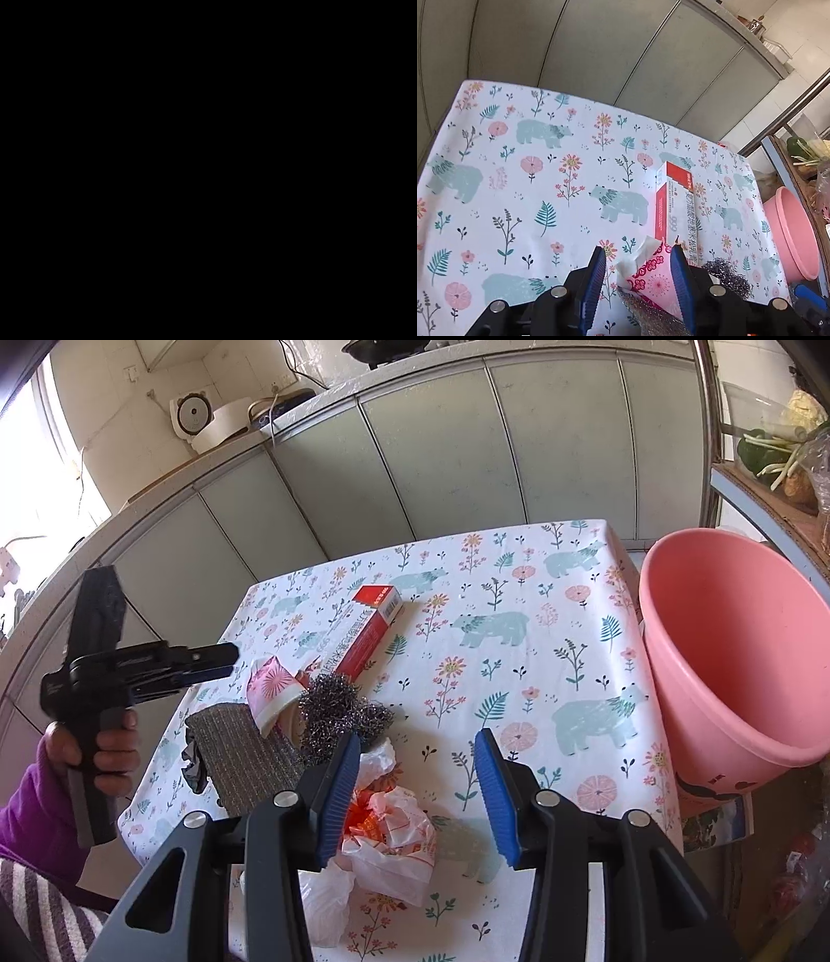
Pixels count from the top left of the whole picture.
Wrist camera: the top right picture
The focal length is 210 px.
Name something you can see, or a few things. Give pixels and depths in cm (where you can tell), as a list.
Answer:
- floral tablecloth (511, 185): 17.2 cm
- bucket (792, 236)
- steel scourer (729, 272)
- crumpled pink paper cup (653, 277): 13.7 cm
- metal shelf rack (812, 106)

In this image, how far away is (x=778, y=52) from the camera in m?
0.771

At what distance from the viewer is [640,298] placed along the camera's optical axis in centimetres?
13.0

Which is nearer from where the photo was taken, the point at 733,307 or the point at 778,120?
the point at 733,307

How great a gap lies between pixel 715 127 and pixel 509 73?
3.941 feet

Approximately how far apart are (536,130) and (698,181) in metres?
0.226

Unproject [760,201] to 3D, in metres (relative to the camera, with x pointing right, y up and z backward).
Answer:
(0.261, -0.057, -0.339)

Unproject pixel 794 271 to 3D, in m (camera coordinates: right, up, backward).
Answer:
(0.319, -0.180, -0.263)

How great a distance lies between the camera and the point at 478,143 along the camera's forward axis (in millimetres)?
179

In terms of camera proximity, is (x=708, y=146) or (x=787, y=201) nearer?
(x=708, y=146)

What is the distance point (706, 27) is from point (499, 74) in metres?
0.937

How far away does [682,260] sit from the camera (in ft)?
0.314

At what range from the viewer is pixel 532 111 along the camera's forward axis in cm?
23.0

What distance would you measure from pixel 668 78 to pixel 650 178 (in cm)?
86.0

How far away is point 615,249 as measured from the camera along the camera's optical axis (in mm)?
179

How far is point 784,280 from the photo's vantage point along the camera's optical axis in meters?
0.242

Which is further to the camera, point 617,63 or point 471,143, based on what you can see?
point 617,63

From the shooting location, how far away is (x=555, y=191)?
7.44 inches
